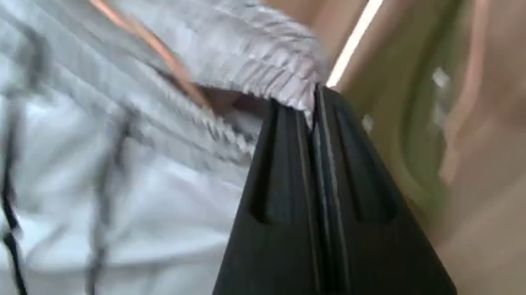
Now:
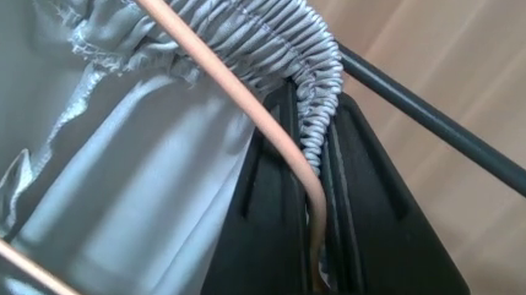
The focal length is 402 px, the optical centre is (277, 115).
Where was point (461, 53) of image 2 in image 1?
out of view
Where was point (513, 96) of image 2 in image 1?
out of view
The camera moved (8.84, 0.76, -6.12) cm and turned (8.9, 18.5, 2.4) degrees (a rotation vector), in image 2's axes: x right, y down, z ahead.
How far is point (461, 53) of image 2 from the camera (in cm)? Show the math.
Same point in image 1: out of view, so can't triangulate
Depth ≈ 52.9 cm
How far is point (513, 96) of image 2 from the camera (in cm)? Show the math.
Same point in image 1: out of view, so can't triangulate
Depth ≈ 53.2 cm
